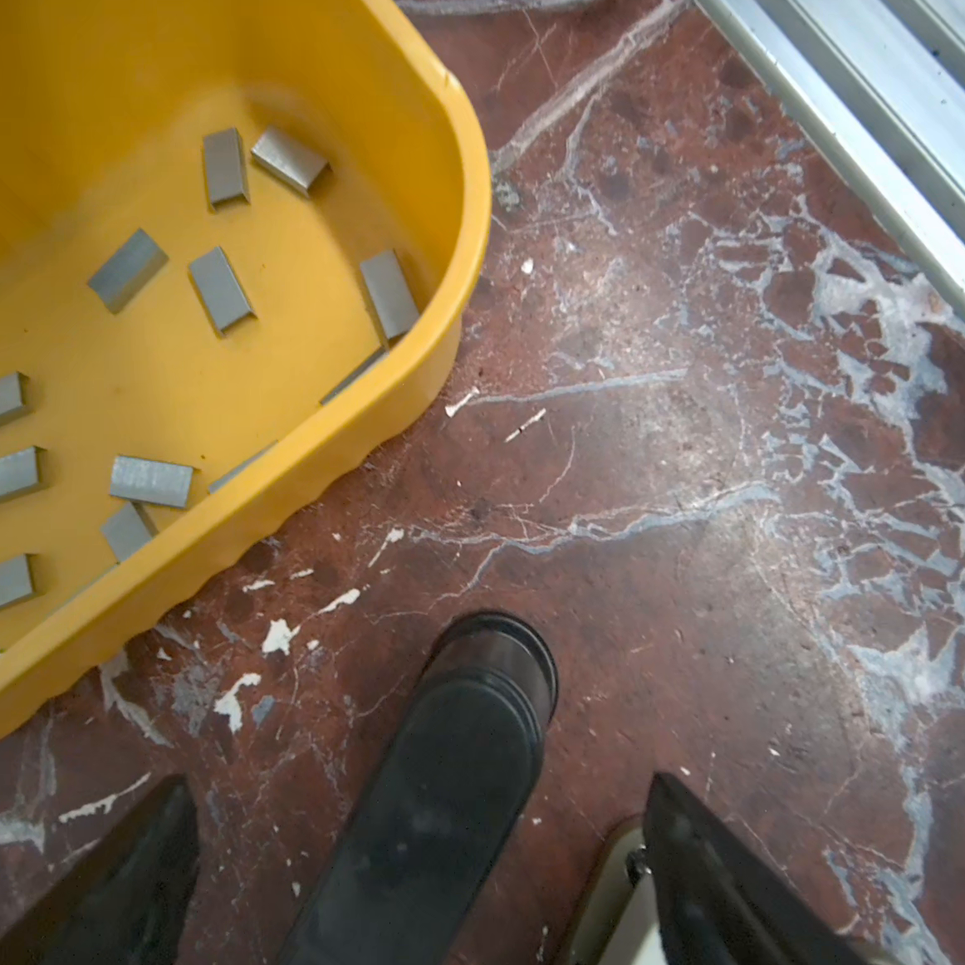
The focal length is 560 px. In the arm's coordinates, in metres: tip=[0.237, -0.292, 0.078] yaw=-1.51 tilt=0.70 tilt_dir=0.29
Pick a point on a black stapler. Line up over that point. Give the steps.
Black stapler: pixel (454, 750)
Spot straight below the gripper: (424, 792)
Offset right in the image ≈ 0.006 m
Offset up in the image ≈ 0.007 m
Image right, in the arm's axes = (cos(yaw), sin(yaw)) = (cos(-1.51), sin(-1.51)) = (0.061, -0.998)
Image up, in the arm's axes = (-sin(yaw), cos(yaw)) = (0.998, 0.061)
Move = offset right · image right + offset up · image up = 0.006 · (0.061, -0.998) + 0.007 · (0.998, 0.061) = (0.007, -0.006) m
Goal = tip + move = (0.237, -0.292) + (0.007, -0.006) = (0.244, -0.298) m
Distance to move = √(0.007² + (-0.006)²) = 0.009 m
Lined up already (within 0.02 m)? 0.009 < 0.02, so yes
